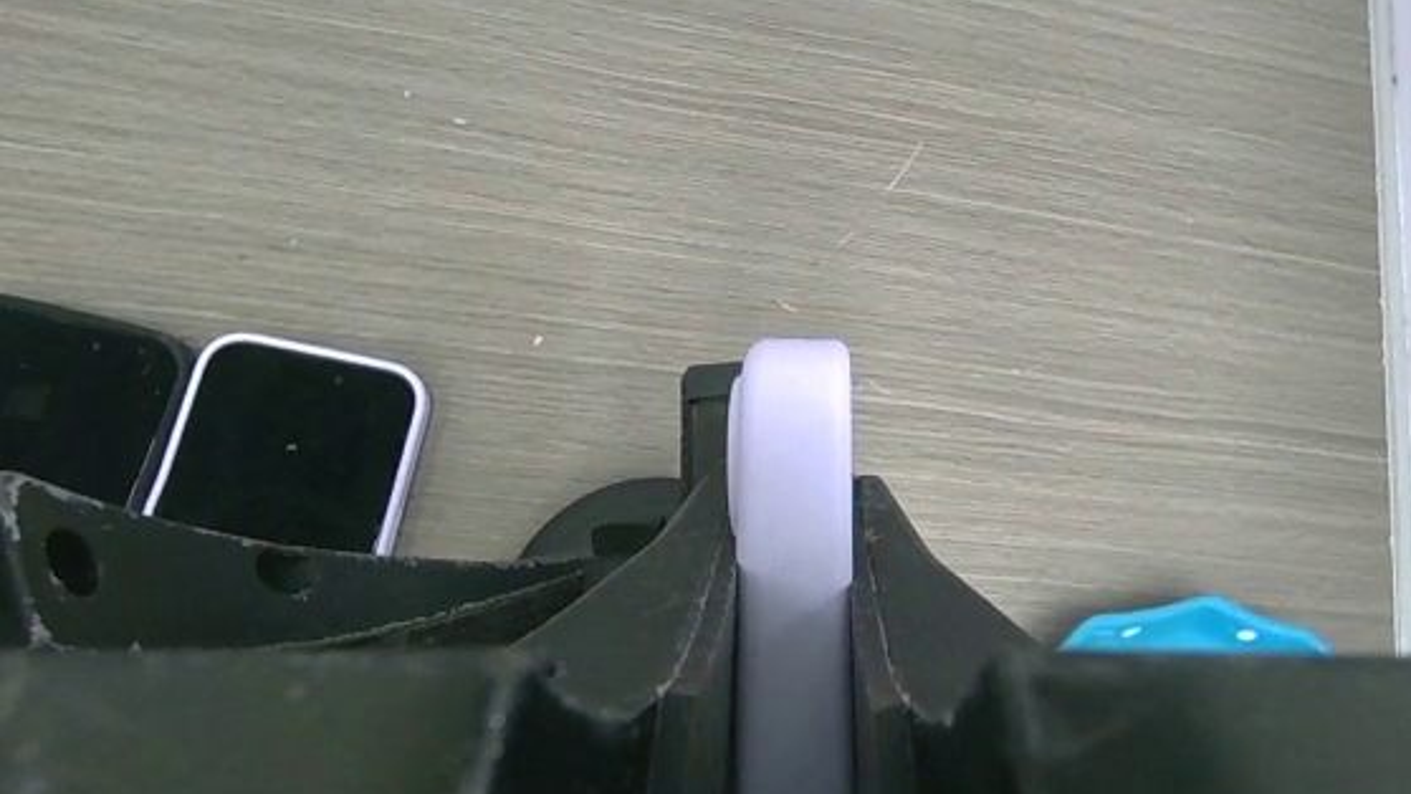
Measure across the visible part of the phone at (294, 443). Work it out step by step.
Actual size ~ 7.5 cm
Edges: (179, 420), (414, 469)
Apparent size = sqrt((414 - 179)**2 + (469 - 420)**2) = 240 px
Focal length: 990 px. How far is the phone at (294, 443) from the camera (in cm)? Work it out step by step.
Depth = focal length * actual size / apparent size = 990 * 7.5 / 240 = 30.9 cm
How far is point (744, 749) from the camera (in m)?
0.10
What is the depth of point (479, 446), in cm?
35.1
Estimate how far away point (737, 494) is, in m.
0.10
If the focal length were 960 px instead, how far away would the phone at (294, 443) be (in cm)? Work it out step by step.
Depth = focal length * actual size / apparent size = 960 * 7.5 / 240 = 30.0 cm
